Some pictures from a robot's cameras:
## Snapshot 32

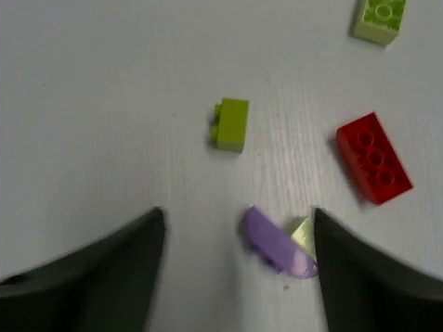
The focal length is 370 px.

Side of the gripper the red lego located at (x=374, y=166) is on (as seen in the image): right
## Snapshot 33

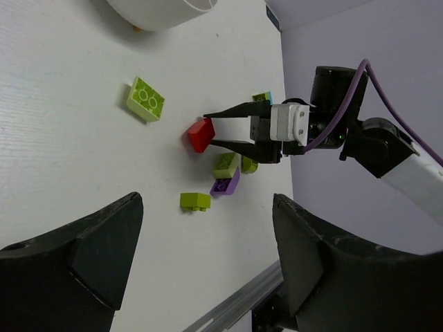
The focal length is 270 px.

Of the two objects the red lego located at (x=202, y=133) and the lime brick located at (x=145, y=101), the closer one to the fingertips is the lime brick.
